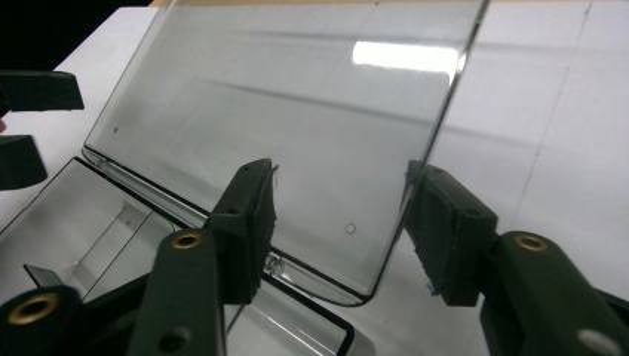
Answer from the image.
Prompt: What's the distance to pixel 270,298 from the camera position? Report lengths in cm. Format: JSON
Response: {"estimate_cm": 13.8}

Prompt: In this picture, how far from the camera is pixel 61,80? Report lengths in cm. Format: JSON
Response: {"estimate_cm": 20.0}

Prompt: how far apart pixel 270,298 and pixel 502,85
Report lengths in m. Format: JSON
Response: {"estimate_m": 0.147}

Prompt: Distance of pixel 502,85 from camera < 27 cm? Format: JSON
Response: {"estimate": true}

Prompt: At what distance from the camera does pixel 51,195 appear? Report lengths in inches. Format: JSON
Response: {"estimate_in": 9.8}

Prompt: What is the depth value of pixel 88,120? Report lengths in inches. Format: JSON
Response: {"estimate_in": 11.6}

